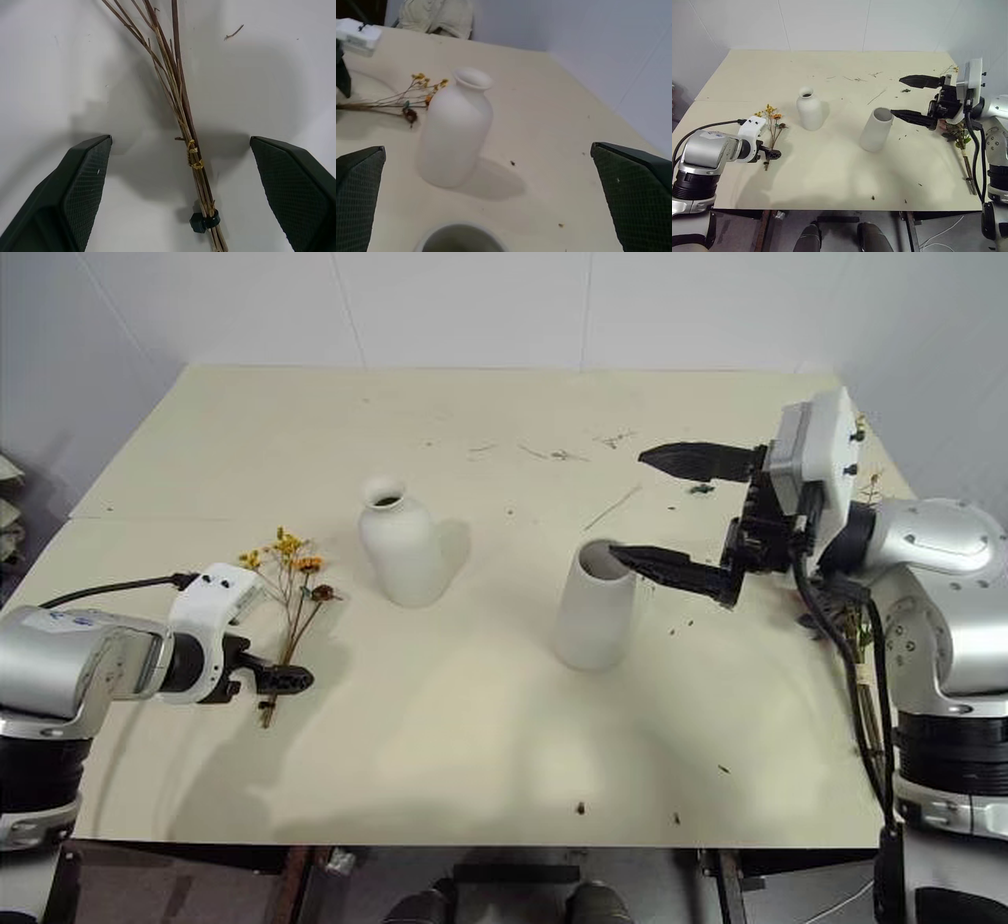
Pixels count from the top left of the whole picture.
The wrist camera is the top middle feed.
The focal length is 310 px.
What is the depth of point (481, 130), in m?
0.350
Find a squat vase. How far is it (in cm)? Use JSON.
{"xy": [453, 130], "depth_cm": 34.1}
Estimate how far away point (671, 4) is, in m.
0.656
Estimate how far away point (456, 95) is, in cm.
33.7
